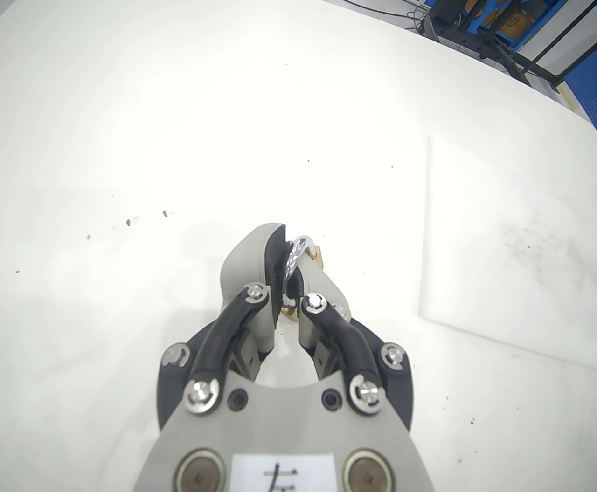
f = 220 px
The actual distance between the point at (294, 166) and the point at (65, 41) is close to 25 centimeters.
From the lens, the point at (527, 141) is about 29 centimeters away.
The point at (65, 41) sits 18 centimeters from the camera.
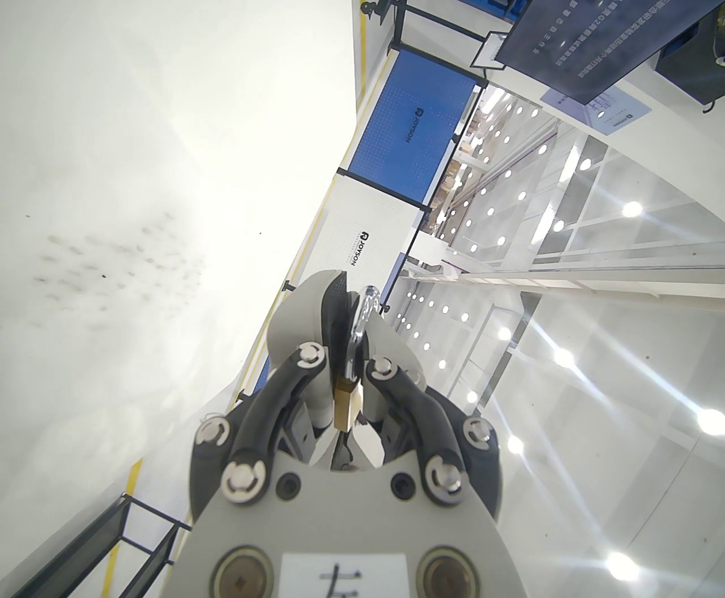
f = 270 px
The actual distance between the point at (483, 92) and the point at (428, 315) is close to 467 centimeters.
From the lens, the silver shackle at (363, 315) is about 12 centimeters away.
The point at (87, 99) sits 11 centimeters from the camera.
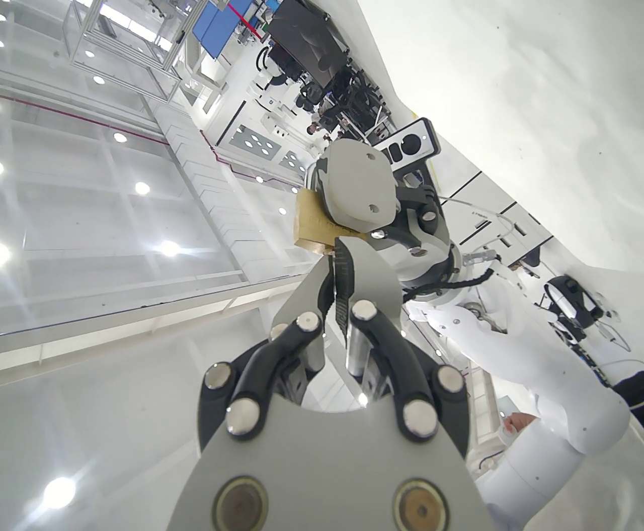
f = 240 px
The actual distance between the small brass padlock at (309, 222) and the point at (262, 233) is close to 466 centimeters.
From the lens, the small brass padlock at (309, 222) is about 12 centimeters away.
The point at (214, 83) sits 436 centimeters from the camera.
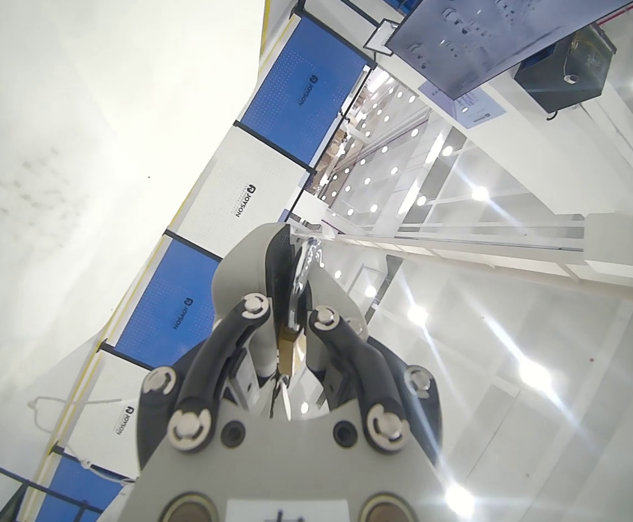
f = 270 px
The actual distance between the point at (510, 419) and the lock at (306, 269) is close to 526 centimeters.
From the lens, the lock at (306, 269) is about 12 centimeters away.
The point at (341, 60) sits 302 centimeters from the camera.
